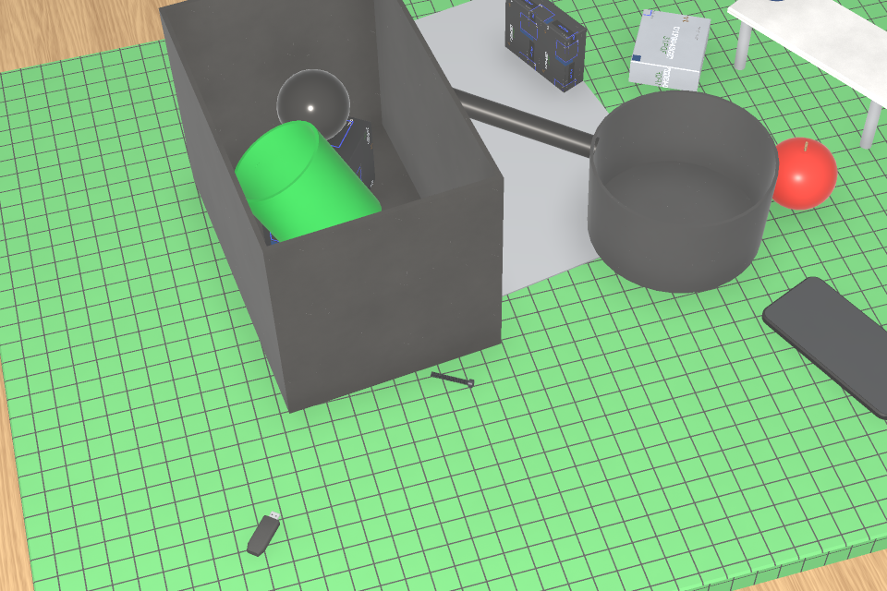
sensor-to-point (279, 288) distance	1.28 meters
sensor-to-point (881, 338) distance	1.44 meters
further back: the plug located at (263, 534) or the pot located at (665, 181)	the pot
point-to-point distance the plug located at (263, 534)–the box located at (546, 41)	0.59 meters
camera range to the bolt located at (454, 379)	1.43 meters
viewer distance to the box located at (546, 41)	1.62 meters
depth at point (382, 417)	1.41 meters
